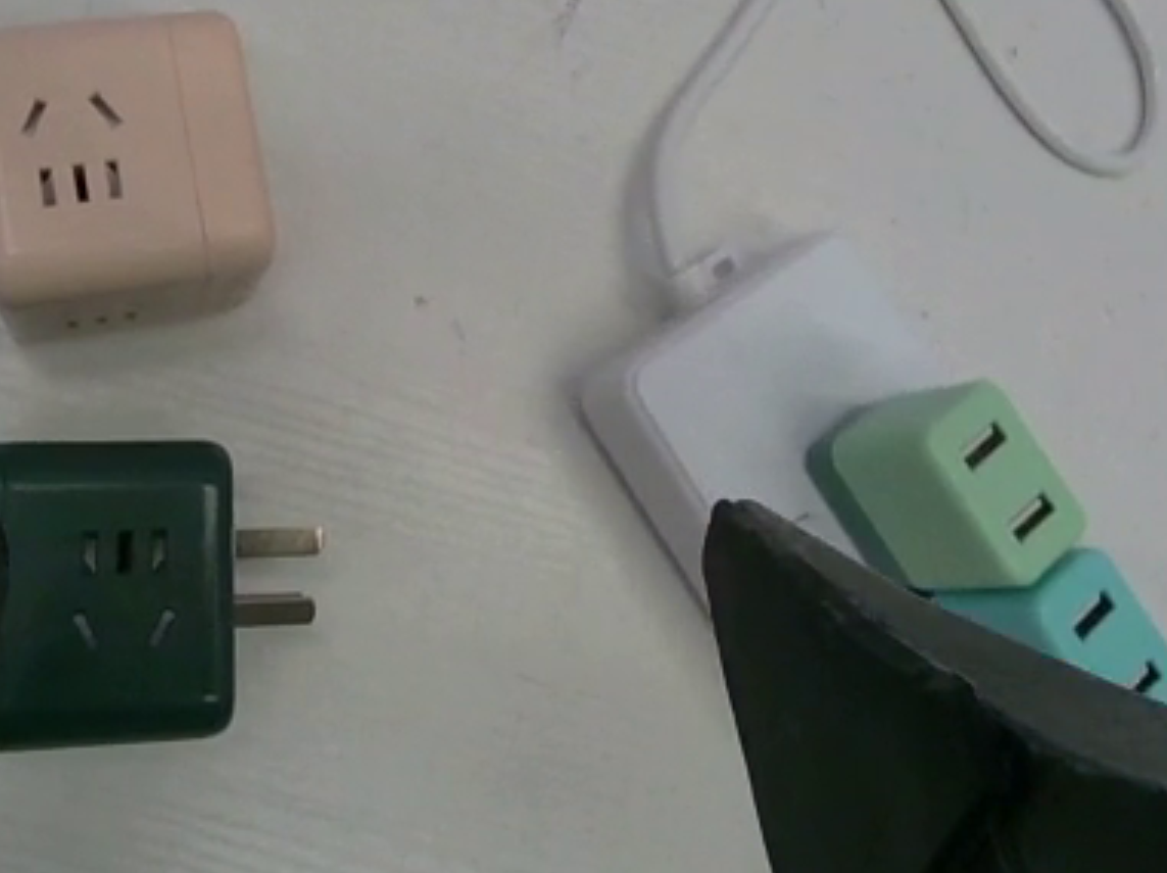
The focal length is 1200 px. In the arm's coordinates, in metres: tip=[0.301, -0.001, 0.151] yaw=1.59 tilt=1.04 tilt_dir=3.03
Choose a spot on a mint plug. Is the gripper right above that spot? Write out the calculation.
Mint plug: at (951, 482)
Where the gripper would land: (260, 531)
Gap right in the image ≈ 0.145 m
Gap up in the image ≈ 0.011 m
Image right, in the arm's axes = (cos(yaw), sin(yaw)) = (cos(1.59), sin(1.59)) = (-0.019, 1.000)
Image up, in the arm's axes = (-sin(yaw), cos(yaw)) = (-1.000, -0.019)
Move = gap right × image right + gap up × image up = 0.145 × (-0.019, 1.000) + 0.011 × (-1.000, -0.019) = (-0.014, 0.145) m
Goal = tip + move = (0.301, -0.001) + (-0.014, 0.145) = (0.287, 0.144) m
Length of the move = √((-0.014)² + 0.145²) = 0.146 m
Lined up (within 0.02 m)? 0.146 ≥ 0.02, so no
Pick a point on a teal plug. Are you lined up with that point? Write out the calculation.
Teal plug: at (1098, 623)
Where the gripper would land: (260, 531)
Gap right in the image ≈ 0.184 m
Gap up in the image ≈ -0.020 m
Image right, in the arm's axes = (cos(yaw), sin(yaw)) = (cos(1.59), sin(1.59)) = (-0.019, 1.000)
Image up, in the arm's axes = (-sin(yaw), cos(yaw)) = (-1.000, -0.019)
Move = gap right × image right + gap up × image up = 0.184 × (-0.019, 1.000) + (-0.020) × (-1.000, -0.019) = (0.017, 0.184) m
Goal = tip + move = (0.301, -0.001) + (0.017, 0.184) = (0.318, 0.183) m
Length of the move = √(0.017² + 0.184²) = 0.185 m
Lined up (within 0.02 m)? 0.185 ≥ 0.02, so no
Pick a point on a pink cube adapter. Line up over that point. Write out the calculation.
Pink cube adapter: at (108, 166)
Where the gripper would land: (260, 531)
Gap right in the image ≈ -0.035 m
Gap up in the image ≈ 0.070 m
Image right, in the arm's axes = (cos(yaw), sin(yaw)) = (cos(1.59), sin(1.59)) = (-0.019, 1.000)
Image up, in the arm's axes = (-sin(yaw), cos(yaw)) = (-1.000, -0.019)
Move = gap right × image right + gap up × image up = -0.035 × (-0.019, 1.000) + 0.070 × (-1.000, -0.019) = (-0.069, -0.036) m
Goal = tip + move = (0.301, -0.001) + (-0.069, -0.036) = (0.232, -0.037) m
Length of the move = √((-0.069)² + (-0.036)²) = 0.078 m
Lined up before moving (within 0.02 m)? 0.078 ≥ 0.02, so no
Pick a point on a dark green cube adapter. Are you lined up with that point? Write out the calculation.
Dark green cube adapter: at (84, 592)
Where the gripper would land: (260, 531)
Gap right in the image ≈ -0.035 m
Gap up in the image ≈ -0.011 m
Image right, in the arm's axes = (cos(yaw), sin(yaw)) = (cos(1.59), sin(1.59)) = (-0.019, 1.000)
Image up, in the arm's axes = (-sin(yaw), cos(yaw)) = (-1.000, -0.019)
Move = gap right × image right + gap up × image up = -0.035 × (-0.019, 1.000) + (-0.011) × (-1.000, -0.019) = (0.012, -0.035) m
Goal = tip + move = (0.301, -0.001) + (0.012, -0.035) = (0.313, -0.036) m
Length of the move = √(0.012² + (-0.035)²) = 0.037 m
Lined up (within 0.02 m)? 0.037 ≥ 0.02, so no
